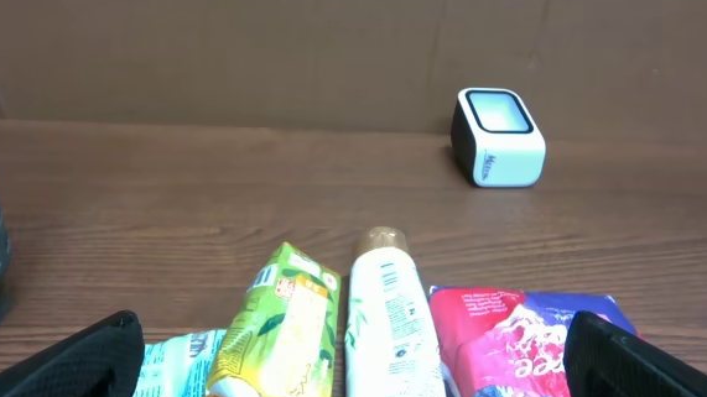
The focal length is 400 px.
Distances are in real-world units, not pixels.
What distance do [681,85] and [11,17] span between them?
974 millimetres

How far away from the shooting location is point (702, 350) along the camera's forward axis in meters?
0.31

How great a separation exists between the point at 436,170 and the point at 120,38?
0.47 m

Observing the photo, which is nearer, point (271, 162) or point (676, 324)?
point (676, 324)

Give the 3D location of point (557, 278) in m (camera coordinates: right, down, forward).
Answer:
(0.185, 0.073, 0.368)

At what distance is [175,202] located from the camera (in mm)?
428

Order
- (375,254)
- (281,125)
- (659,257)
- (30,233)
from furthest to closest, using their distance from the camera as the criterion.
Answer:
(281,125), (659,257), (30,233), (375,254)

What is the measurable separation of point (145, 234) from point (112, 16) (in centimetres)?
34.9

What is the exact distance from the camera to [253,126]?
609mm

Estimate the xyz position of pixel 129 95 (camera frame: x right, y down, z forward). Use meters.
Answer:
(-0.336, -0.154, 0.591)

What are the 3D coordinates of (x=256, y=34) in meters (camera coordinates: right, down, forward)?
(-0.135, -0.230, 0.553)

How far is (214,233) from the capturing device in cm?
38.7

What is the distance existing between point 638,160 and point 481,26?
12.23 inches

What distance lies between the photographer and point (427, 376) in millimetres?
227

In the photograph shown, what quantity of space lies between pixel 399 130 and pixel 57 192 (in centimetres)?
45.6

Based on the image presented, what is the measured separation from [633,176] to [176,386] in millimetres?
604

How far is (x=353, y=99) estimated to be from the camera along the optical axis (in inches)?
23.90

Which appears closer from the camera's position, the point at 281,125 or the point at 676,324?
the point at 676,324

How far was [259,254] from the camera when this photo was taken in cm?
36.7

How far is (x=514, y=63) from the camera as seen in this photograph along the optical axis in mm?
588

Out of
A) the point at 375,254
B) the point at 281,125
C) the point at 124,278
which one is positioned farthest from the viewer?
the point at 281,125

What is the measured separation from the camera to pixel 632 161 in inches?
23.65

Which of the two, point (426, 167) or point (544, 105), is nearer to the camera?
point (426, 167)
